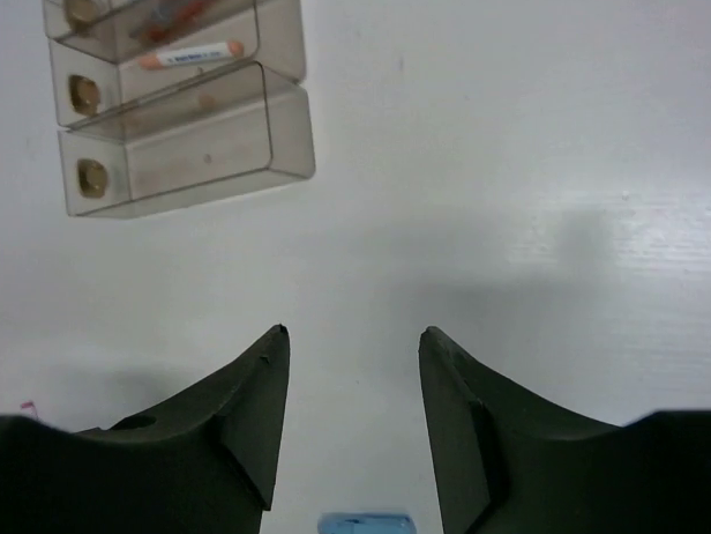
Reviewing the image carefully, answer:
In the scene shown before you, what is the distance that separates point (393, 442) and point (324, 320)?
0.11 meters

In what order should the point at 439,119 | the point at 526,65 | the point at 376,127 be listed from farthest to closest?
the point at 376,127 > the point at 439,119 > the point at 526,65

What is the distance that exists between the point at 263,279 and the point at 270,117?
5.61 inches

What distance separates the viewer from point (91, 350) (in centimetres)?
51.1

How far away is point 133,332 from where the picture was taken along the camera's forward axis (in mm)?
479

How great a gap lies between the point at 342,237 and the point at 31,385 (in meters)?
0.48

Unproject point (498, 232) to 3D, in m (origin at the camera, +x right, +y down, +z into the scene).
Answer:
(0.098, -0.023, 0.310)

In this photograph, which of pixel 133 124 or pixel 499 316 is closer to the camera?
pixel 499 316

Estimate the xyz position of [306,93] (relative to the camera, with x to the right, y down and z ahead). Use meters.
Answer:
(-0.040, -0.142, 0.371)

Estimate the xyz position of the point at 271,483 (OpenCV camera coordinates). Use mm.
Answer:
(-21, 56, 116)

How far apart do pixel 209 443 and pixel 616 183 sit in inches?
11.37

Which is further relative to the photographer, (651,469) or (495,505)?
(495,505)

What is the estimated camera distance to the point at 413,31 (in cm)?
33.0

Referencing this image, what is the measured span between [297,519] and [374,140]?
0.33m

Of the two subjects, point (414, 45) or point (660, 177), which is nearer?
point (660, 177)

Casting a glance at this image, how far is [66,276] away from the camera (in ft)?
1.72

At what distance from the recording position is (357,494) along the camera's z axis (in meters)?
0.37

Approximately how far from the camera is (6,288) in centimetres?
58.1

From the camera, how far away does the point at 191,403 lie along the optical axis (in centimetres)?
8.5

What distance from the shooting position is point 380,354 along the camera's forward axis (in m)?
0.35

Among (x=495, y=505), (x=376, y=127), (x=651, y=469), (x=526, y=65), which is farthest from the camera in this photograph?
(x=376, y=127)

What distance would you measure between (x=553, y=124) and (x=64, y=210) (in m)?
0.52

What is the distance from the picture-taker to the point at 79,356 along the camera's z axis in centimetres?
52.2
